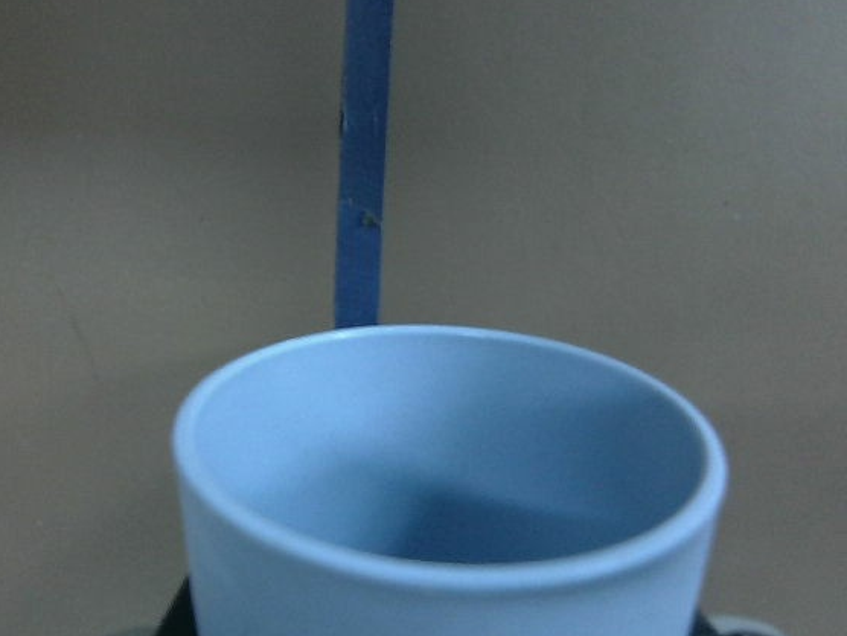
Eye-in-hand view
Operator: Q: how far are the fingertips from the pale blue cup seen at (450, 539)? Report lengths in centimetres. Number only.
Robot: 1.0
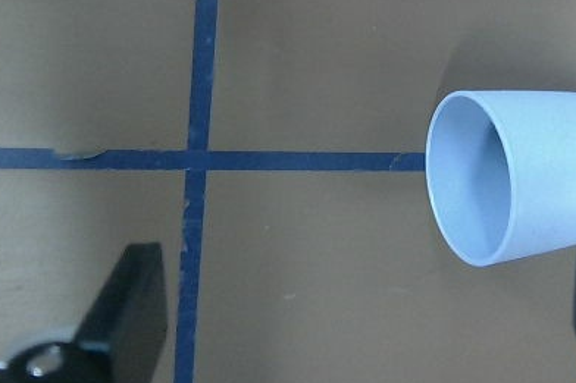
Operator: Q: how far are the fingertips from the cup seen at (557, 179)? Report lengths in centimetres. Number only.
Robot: 15.6
